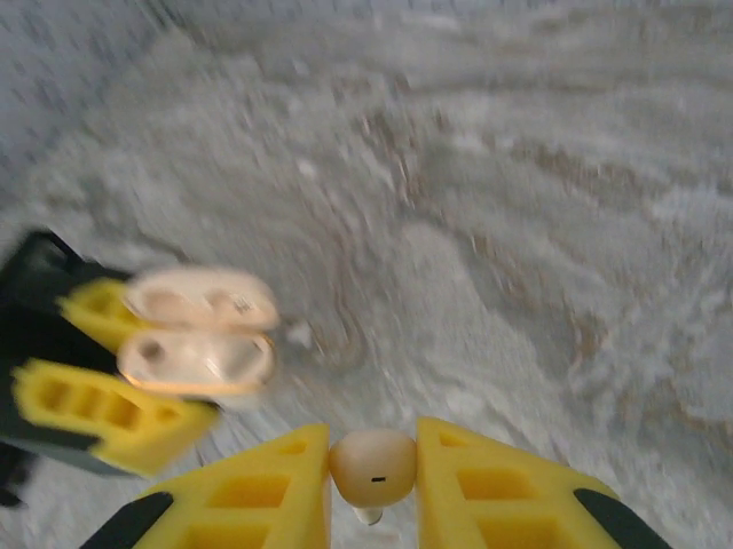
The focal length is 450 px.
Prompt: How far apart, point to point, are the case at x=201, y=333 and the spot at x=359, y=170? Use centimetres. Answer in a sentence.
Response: The Euclidean distance from the case at x=201, y=333 to the spot at x=359, y=170 measures 29 cm.

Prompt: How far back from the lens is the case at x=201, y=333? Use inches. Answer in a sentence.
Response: The distance from the camera to the case at x=201, y=333 is 6 in.

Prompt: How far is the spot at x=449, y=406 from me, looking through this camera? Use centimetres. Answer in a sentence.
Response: The spot at x=449, y=406 has a depth from the camera of 28 cm.

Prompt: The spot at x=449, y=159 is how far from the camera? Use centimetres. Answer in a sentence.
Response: Seen from the camera, the spot at x=449, y=159 lies at a depth of 39 cm.

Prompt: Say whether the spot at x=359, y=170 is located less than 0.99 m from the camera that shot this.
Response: Yes

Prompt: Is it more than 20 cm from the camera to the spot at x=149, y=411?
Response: No

